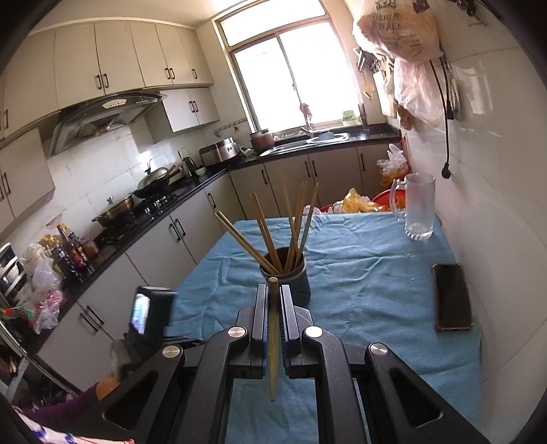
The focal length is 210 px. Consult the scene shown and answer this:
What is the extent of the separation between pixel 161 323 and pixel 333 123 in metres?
2.123

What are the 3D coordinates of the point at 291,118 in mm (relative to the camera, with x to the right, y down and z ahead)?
(222, -1215, 1924)

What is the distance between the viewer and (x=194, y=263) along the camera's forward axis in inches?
55.48

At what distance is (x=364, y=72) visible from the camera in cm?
123.0

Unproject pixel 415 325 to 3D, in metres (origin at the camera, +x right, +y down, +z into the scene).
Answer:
(0.248, 0.152, 0.270)

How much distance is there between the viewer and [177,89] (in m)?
1.453

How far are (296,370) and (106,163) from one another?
5.988ft

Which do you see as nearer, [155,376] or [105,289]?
[155,376]

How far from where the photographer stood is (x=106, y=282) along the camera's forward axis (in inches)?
31.61

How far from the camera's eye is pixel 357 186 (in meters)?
1.455

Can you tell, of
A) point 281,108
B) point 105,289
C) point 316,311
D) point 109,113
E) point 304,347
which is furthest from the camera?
point 281,108

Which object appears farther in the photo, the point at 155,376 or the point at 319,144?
the point at 319,144

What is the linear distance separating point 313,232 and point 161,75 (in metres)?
1.769

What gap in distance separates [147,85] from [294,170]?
1384mm

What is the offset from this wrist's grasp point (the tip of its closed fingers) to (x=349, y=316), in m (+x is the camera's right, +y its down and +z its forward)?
(0.143, 0.109, 0.213)

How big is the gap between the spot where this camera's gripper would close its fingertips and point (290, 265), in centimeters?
26.8

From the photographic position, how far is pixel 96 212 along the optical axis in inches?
45.33

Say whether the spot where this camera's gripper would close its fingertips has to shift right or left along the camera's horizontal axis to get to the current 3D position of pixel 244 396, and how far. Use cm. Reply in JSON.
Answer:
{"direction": "left", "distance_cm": 4.1}

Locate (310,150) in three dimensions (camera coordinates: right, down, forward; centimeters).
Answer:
(29.8, -62.7, 143.5)

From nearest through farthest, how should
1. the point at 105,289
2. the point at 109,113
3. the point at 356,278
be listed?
the point at 356,278
the point at 105,289
the point at 109,113

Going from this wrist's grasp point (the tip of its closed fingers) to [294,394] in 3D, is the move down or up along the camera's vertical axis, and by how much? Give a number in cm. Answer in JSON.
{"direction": "down", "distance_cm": 20.1}

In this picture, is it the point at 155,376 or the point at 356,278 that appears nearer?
the point at 155,376

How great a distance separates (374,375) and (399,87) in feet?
2.524

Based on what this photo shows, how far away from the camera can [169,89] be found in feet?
4.450

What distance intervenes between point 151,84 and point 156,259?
4.398ft

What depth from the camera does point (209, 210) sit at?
1570 millimetres

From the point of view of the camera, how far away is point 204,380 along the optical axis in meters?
0.048
